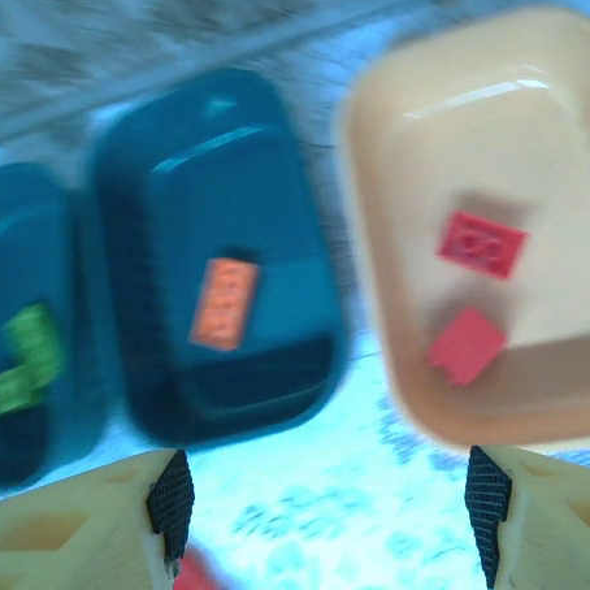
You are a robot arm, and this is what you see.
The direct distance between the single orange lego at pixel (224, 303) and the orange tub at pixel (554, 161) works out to 9.8 inches.
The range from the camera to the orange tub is 13.1 inches.
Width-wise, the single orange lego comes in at 1.5 inches.
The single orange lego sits 14.8 inches from the camera.
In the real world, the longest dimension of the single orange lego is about 2.6 inches.
